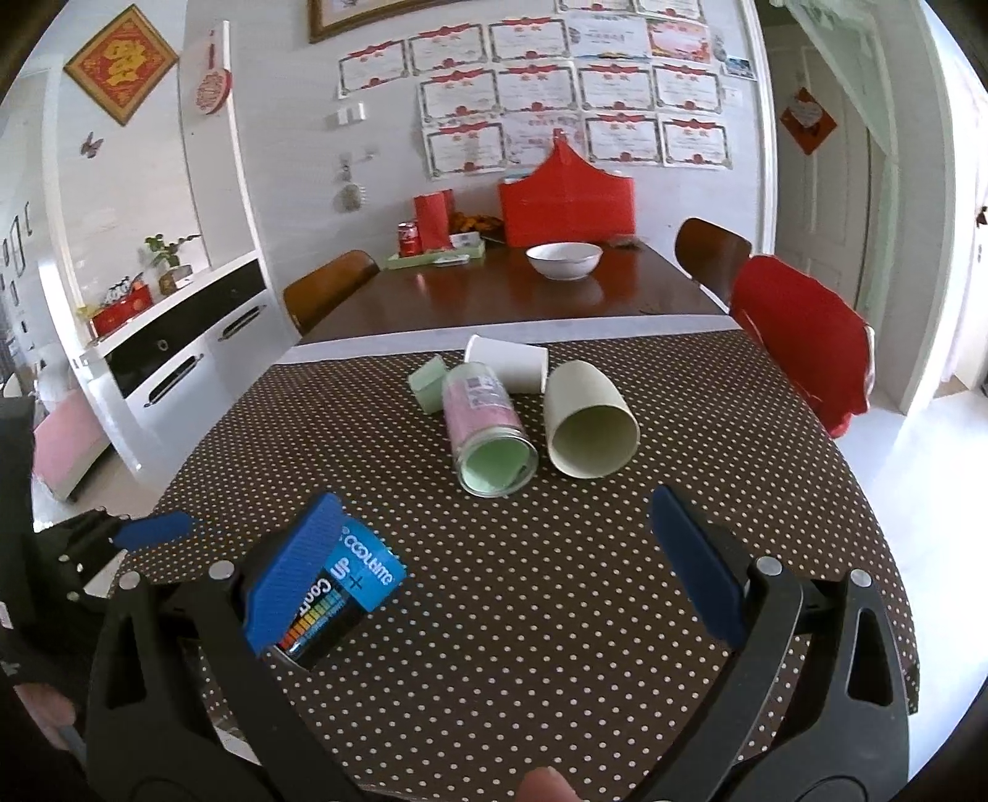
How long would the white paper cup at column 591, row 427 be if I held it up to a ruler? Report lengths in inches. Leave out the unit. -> 4.4
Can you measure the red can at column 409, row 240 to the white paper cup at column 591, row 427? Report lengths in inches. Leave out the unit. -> 40.8
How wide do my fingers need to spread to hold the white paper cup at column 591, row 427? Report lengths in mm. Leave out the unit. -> 76
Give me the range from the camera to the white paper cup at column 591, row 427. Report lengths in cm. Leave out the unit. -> 34.4
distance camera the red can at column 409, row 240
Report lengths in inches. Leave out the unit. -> 46.0
